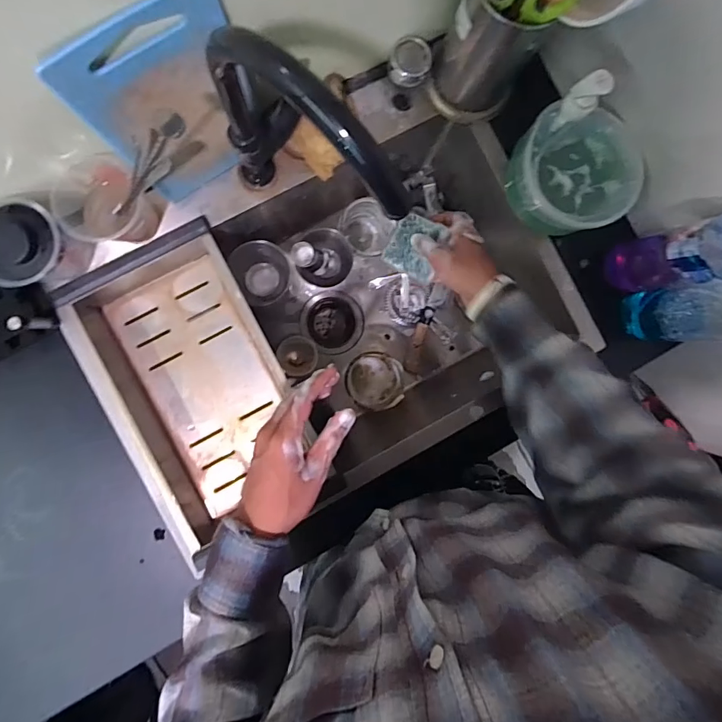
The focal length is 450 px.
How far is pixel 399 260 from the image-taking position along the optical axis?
22.88 inches

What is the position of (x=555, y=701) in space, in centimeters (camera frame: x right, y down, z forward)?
(8.8, 15.3, 22.4)

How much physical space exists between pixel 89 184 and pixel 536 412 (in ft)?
1.80

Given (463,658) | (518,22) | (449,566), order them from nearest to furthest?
(463,658) < (449,566) < (518,22)

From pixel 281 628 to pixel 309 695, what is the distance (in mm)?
157

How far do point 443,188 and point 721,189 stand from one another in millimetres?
376

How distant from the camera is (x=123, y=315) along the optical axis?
58.8cm

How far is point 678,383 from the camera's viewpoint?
0.74 meters

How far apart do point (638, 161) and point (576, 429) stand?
34.4cm

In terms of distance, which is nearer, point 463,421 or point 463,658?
point 463,658

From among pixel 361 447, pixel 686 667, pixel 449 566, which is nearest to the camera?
pixel 686 667

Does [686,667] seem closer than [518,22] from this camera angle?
Yes

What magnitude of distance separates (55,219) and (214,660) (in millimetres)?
431

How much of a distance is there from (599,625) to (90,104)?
50.5 cm

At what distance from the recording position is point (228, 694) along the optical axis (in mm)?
392

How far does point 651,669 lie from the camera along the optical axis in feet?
0.74

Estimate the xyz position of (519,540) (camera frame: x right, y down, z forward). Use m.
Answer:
(0.120, 0.133, 0.359)

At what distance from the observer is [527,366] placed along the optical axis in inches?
17.95

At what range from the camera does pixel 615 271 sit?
0.58m

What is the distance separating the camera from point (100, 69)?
1.055 feet

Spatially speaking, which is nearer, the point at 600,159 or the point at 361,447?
the point at 600,159

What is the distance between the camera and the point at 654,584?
29.7cm

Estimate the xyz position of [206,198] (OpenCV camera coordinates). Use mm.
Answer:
(-201, -214, 555)
